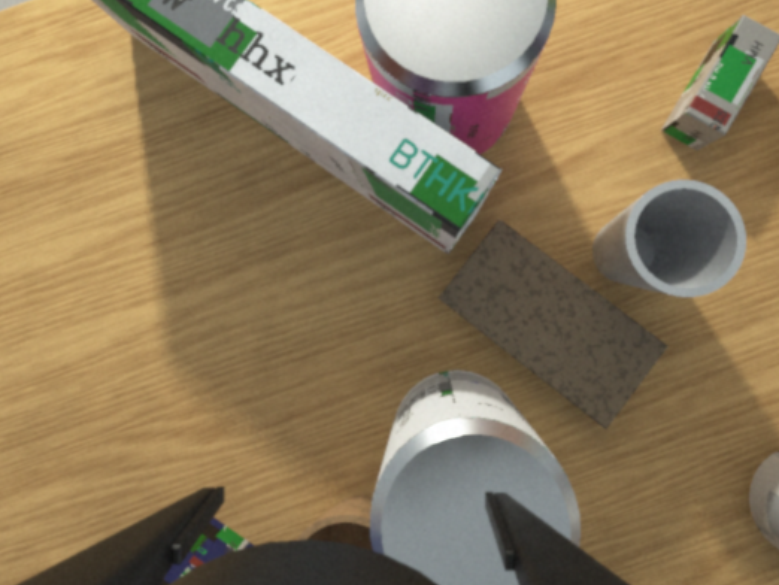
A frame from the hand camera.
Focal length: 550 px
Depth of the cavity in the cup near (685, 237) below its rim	67 mm
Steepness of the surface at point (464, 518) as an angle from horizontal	0 deg
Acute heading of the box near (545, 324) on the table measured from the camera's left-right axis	38 deg
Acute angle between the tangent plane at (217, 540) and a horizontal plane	90 deg
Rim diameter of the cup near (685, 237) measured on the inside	41 mm
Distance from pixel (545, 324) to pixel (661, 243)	73 mm
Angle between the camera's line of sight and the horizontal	86 deg
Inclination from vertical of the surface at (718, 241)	5 deg
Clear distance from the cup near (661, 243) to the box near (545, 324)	11 mm
